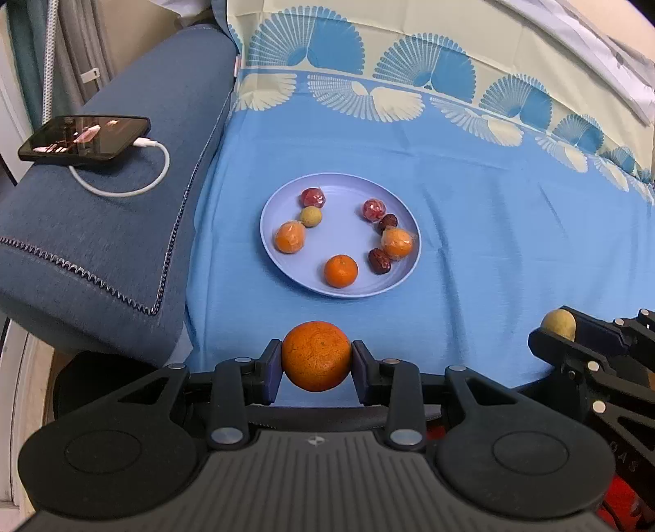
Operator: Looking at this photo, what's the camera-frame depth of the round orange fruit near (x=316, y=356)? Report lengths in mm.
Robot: Roughly 128 millimeters.
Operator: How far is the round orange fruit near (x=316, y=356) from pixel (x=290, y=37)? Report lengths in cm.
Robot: Roughly 68.2 centimeters.
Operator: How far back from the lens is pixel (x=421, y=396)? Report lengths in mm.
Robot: Roughly 78 millimeters.
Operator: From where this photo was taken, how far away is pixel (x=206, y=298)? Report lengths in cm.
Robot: Roughly 31.5 centimeters.
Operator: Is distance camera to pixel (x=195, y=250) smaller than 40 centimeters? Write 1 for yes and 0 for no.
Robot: 1
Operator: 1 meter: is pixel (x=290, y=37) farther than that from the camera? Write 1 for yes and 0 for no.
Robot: 0
